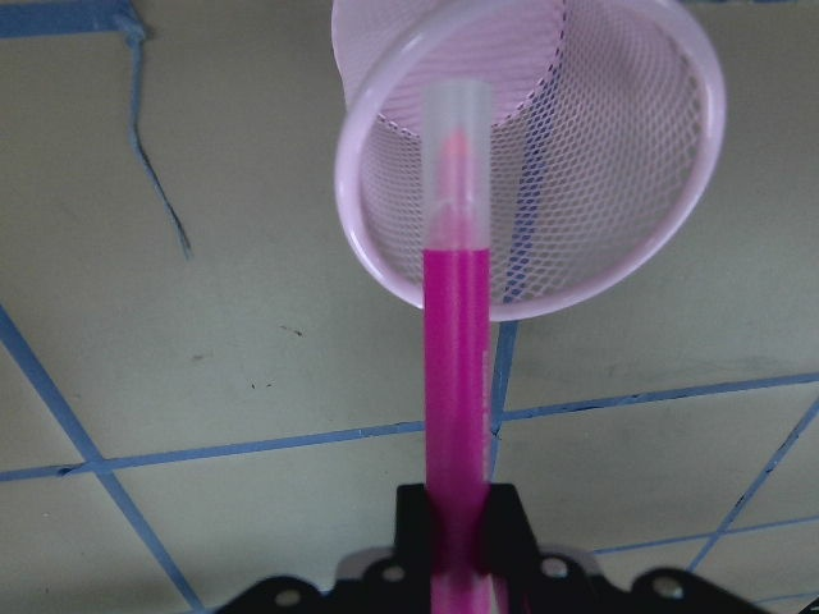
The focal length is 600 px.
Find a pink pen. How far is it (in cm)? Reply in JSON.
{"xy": [456, 105], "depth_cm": 13.0}
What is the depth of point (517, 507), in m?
0.142
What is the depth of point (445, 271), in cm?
13.5
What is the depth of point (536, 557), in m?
0.118
